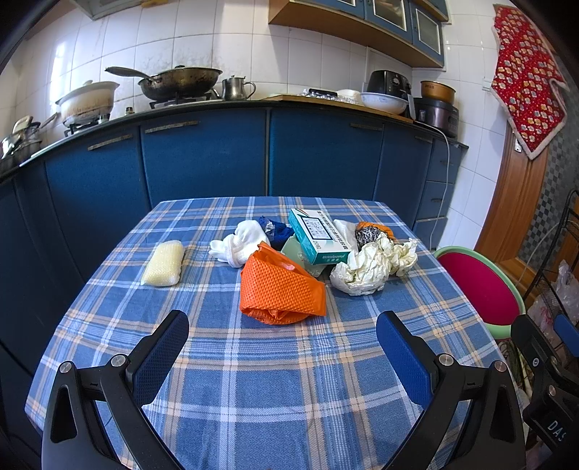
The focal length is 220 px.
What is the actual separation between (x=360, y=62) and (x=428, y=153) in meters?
0.729

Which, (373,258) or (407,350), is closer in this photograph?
(407,350)

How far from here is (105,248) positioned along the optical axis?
1.913 feet

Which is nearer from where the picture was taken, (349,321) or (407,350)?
(407,350)

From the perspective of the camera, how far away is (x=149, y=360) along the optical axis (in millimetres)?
64

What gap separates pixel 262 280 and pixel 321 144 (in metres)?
0.628

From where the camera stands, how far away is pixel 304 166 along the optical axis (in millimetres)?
712

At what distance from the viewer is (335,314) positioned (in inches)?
9.04

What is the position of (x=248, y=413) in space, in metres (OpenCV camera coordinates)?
(-0.028, 0.132, 0.138)

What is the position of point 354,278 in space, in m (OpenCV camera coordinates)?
(0.079, 0.036, 0.241)

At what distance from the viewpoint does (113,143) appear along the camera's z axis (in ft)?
1.458

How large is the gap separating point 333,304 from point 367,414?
0.129 metres

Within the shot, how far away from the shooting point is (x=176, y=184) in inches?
23.42

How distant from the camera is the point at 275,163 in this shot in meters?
0.674

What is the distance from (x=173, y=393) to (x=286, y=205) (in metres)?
0.413

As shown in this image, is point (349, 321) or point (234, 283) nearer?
point (349, 321)

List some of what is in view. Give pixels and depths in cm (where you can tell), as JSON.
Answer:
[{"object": "plaid table", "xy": [290, 380], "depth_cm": 16.5}, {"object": "orange mesh bag", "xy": [280, 291]}]

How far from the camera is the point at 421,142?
826 millimetres
